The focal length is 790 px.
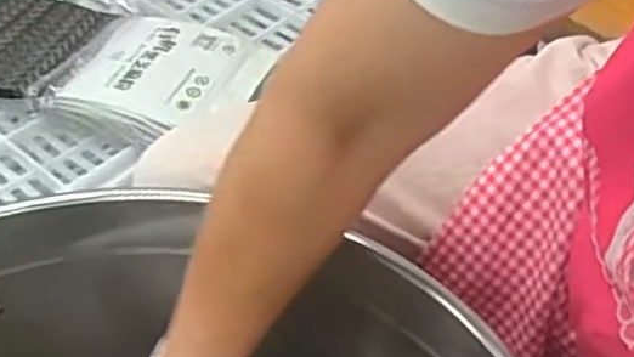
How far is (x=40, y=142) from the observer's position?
0.690 meters

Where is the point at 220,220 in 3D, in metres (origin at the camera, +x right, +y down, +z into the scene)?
(-0.047, 0.020, 0.386)

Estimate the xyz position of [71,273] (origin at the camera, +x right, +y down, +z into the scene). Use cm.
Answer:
(-17.0, 6.6, 55.2)

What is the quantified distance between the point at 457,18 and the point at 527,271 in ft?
0.963

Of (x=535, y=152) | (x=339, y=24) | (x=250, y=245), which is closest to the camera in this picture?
(x=339, y=24)

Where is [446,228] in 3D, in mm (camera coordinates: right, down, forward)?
(89, 35, 542)

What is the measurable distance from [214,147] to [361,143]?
22.4 cm

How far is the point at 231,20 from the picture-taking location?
2.693ft

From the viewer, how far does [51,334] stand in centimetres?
59.1

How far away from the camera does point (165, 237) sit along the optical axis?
1.944ft

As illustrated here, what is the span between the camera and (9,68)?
73.0cm

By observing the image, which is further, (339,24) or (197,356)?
(197,356)

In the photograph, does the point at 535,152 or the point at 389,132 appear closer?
the point at 389,132

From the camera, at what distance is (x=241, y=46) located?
74.9cm

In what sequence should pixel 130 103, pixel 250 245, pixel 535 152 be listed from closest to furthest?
pixel 250 245
pixel 535 152
pixel 130 103

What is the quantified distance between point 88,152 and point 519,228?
368mm

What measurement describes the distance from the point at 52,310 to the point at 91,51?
27.7 centimetres

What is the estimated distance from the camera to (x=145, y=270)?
565 millimetres

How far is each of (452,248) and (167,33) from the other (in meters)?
0.361

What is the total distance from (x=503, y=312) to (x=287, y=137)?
27.2cm

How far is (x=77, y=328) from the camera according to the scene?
0.594 metres

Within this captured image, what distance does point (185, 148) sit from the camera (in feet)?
1.871
